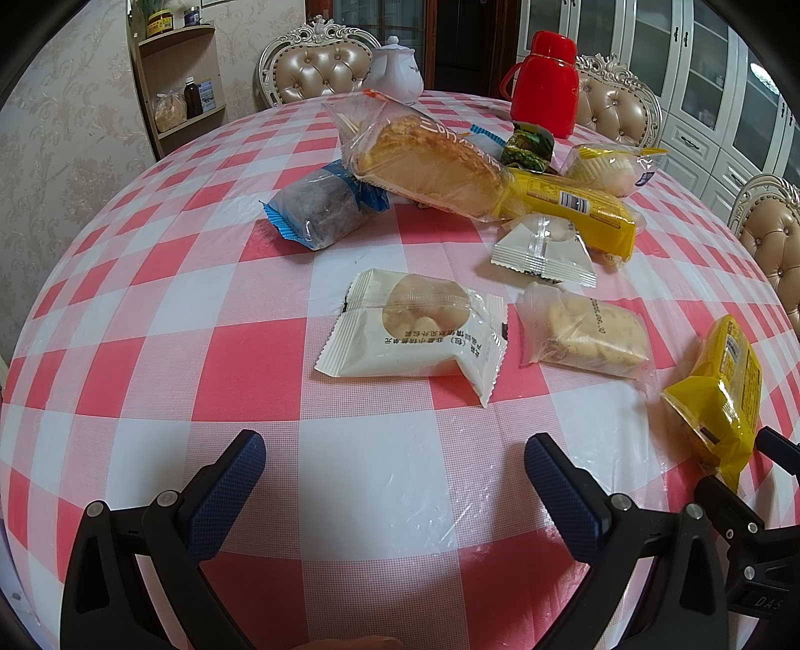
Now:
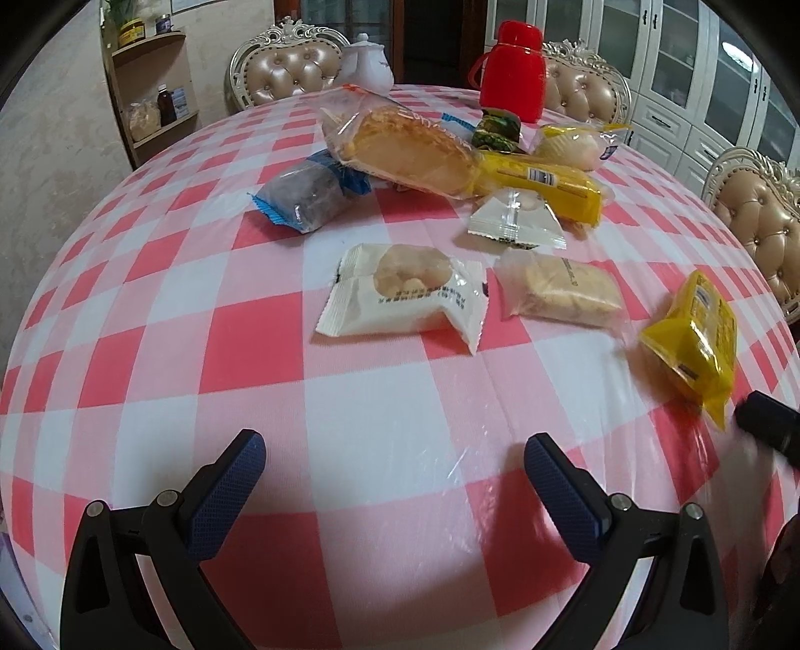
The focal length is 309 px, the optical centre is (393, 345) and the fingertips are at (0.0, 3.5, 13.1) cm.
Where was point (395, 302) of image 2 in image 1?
[404, 344]
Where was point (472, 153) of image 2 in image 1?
[500, 173]
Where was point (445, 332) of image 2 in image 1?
[456, 380]
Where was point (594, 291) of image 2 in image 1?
[621, 339]
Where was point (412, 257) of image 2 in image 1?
[427, 291]
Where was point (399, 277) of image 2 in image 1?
[411, 314]
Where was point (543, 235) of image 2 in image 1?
[572, 270]
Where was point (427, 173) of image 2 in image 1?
[451, 192]
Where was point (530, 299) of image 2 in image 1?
[553, 347]
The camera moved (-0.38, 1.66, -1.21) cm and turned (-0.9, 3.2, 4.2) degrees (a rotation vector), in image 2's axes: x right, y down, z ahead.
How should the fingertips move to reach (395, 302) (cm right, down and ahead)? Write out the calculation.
Match in image 1: (404, 344)
Lens distortion: small
Corrected for the turn = (404, 344) rotated by (0.9, -3.2, -4.2) degrees = (386, 339)
Shift in y = 339 - 302 = 37 px
Pixels from centre = 339 - 345 = -6 px
Depth = (focal length × move down - pixels from centre × move ahead) / shift = (309 × 1.66 - (-6) × (-1.21)) / 37 = (512.94 - 7.26) / 37 = 505.68 / 37 = 13.7 cm
Right of the camera = (x - centre x) × depth / focal length = (395 - 393) × 13.7 / 309 = 0.1 cm
Down from the camera = (y - centre y) × depth / focal length = (302 - 345) × 13.7 / 309 = -1.9 cm
From the fingertips = (right, down, depth) - fingertips = (0.1, -1.9, 13.7) - (0.0, 3.5, 13.1) = (0.1, -5.4, 0.6) cm
Between the fingers? no
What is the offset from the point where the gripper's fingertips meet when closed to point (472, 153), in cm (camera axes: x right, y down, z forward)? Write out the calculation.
Match in image 1: (500, 173)
Lens distortion: too large to triangulate
Estimated depth ≈ 17.7 cm
Right of the camera ≈ 5.4 cm
Down from the camera ≈ -13.1 cm
From the fingertips = (right, down, depth) - fingertips = (5.4, -13.1, 17.7) - (0.0, 3.5, 13.1) = (5.4, -16.6, 4.6) cm
Between the fingers? no
